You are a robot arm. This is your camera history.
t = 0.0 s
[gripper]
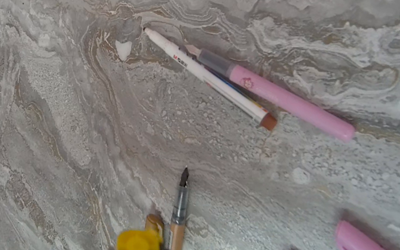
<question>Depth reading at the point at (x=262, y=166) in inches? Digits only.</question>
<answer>9.8</answer>
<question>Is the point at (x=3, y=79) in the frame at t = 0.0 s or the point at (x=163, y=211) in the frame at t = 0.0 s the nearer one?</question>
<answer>point at (x=163, y=211) in the frame at t = 0.0 s</answer>
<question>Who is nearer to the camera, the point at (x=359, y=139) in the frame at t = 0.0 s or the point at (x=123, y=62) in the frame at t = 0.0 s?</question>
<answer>point at (x=359, y=139) in the frame at t = 0.0 s</answer>
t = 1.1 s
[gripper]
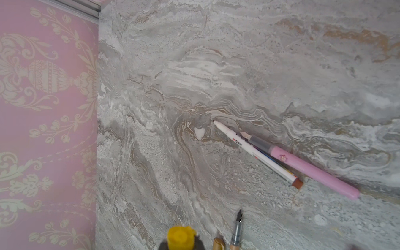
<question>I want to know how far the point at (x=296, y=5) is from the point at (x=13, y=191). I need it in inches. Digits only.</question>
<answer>26.4</answer>
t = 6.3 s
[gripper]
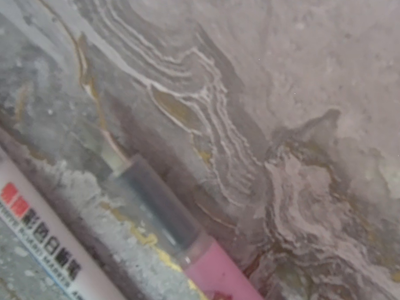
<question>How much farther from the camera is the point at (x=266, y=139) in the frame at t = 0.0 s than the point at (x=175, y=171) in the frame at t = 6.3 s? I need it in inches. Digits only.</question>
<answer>6.2</answer>
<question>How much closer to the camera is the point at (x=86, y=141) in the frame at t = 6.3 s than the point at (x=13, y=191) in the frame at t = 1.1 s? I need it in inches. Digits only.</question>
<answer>14.0</answer>
